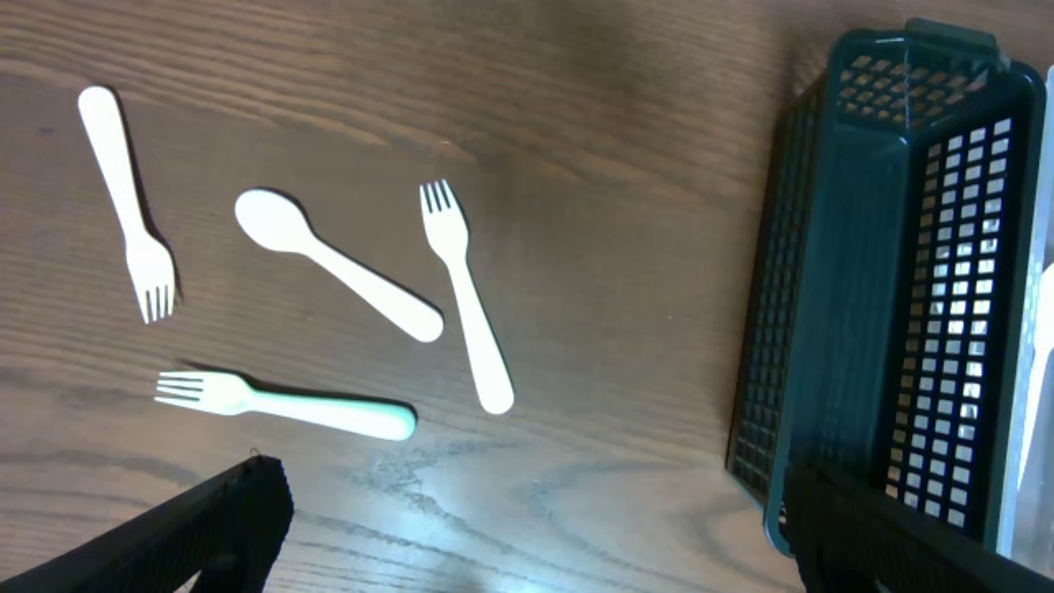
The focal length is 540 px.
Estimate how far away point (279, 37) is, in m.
0.360
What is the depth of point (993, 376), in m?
0.294
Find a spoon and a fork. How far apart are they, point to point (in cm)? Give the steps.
Spoon: pixel (272, 219), depth ≈ 35.1 cm
Fork: pixel (152, 269), depth ≈ 34.5 cm
Difference in the image plane ≈ 8.3 cm
Depth difference = 35.1 − 34.5 = 0.6 cm
Total distance = √(difference in the image plane² + depth difference²) = √(8.3² + 0.6²) = 8.3 cm
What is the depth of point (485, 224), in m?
0.363
